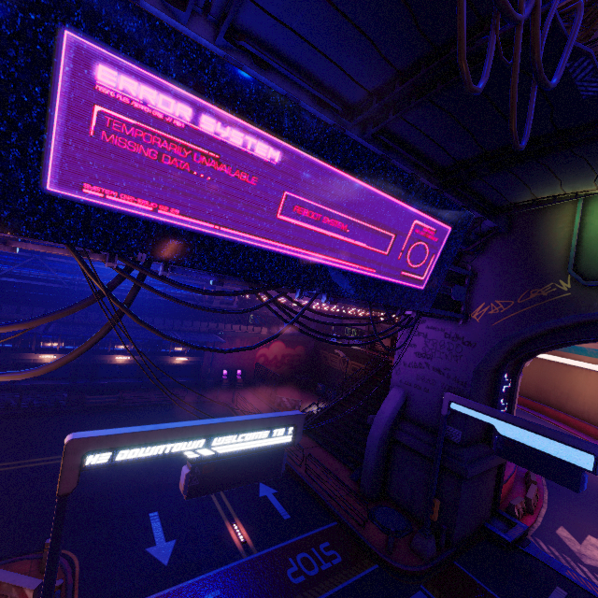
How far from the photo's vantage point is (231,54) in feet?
20.2

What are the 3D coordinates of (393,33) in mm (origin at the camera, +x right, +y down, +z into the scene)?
(1816, -5091, 5727)

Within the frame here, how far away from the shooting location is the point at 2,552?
10656 millimetres

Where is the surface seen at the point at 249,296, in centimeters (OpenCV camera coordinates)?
(-575, -27, 3503)

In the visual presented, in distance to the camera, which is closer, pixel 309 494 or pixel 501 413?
pixel 501 413

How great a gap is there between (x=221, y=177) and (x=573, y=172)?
10763mm

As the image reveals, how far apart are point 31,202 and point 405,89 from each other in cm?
781

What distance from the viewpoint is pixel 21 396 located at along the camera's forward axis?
22.3 metres

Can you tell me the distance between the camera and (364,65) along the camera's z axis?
258 inches

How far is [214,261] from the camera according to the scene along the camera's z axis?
293 inches

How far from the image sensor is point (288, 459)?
19516 mm

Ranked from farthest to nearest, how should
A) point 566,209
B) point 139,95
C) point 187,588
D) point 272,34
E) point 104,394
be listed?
1. point 104,394
2. point 566,209
3. point 187,588
4. point 272,34
5. point 139,95

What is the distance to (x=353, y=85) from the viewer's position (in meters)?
7.13

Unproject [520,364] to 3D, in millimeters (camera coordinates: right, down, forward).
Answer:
(12664, 3759, 17062)

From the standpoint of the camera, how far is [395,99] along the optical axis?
742 cm

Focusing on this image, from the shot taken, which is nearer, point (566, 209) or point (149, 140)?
point (149, 140)

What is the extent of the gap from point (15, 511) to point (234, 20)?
62.2 ft

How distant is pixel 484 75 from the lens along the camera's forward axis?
348cm

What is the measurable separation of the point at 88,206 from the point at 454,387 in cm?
1663

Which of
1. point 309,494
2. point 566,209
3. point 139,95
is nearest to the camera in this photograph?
point 139,95

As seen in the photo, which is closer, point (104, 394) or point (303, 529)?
point (303, 529)

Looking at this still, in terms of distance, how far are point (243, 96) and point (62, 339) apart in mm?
26357

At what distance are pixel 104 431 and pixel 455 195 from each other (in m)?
12.9
